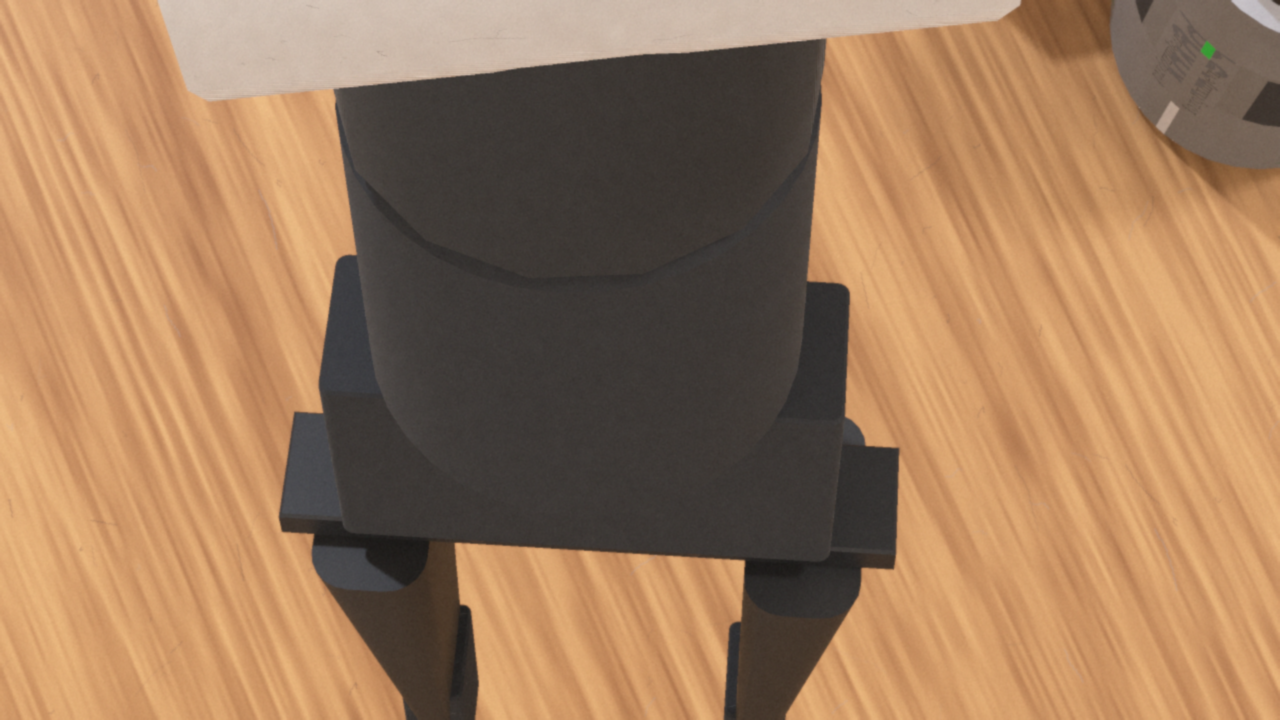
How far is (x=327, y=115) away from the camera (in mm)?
780

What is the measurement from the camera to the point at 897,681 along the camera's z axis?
75.2 centimetres

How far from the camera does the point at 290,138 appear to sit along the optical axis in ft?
2.556

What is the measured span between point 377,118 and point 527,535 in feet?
0.404

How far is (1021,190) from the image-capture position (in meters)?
0.775

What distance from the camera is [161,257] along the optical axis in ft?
2.538

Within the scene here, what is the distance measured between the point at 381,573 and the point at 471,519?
20 millimetres

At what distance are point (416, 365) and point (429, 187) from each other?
0.048 m

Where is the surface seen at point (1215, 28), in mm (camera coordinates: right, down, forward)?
(130, -75, 690)

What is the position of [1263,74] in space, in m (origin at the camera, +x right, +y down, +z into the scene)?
(0.142, -0.065, 0.697)

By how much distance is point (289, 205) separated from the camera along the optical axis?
2.545 ft

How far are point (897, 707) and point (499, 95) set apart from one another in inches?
16.92

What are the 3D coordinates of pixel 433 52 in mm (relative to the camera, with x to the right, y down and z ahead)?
(-22, -32, 320)

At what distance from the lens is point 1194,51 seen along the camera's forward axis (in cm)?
71.1

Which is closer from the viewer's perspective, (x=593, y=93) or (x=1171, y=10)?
(x=593, y=93)

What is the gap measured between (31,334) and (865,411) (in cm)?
21.0

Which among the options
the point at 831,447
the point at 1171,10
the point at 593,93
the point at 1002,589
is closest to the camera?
the point at 593,93

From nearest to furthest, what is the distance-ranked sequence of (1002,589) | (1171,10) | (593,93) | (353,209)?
(593,93), (353,209), (1171,10), (1002,589)

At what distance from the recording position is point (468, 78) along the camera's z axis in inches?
13.53

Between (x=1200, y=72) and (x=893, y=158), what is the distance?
9.1 cm

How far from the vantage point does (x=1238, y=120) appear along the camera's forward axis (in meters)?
0.734

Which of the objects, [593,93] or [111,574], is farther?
[111,574]

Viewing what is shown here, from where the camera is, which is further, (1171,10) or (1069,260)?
(1069,260)
